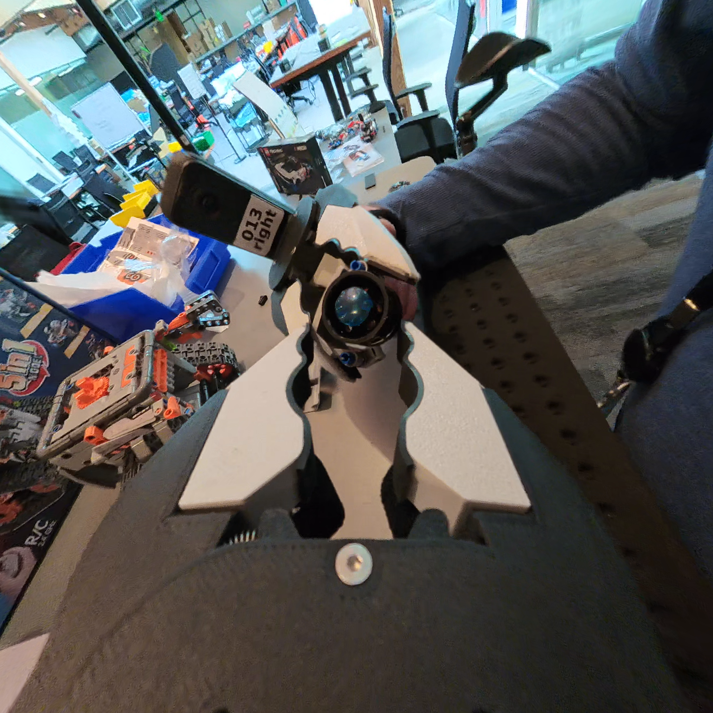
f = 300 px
From where the camera stands, is point (x=464, y=308) or the tracked orange-and-grey model at (x=116, y=401) closer? -> tracked orange-and-grey model at (x=116, y=401)
the blue bin at (x=127, y=301) vs point (x=425, y=84), which is further away -> point (x=425, y=84)
Work out how far point (x=375, y=24) is from the camera's viewpoint. [centimetres] Round it. Number only. -> 298
Which of point (x=64, y=35) and point (x=592, y=330) is at the front, depth-wise? -> point (x=592, y=330)
Find the distance between point (x=504, y=461) and the camera. [centimetres] Round it. Number only. -> 7
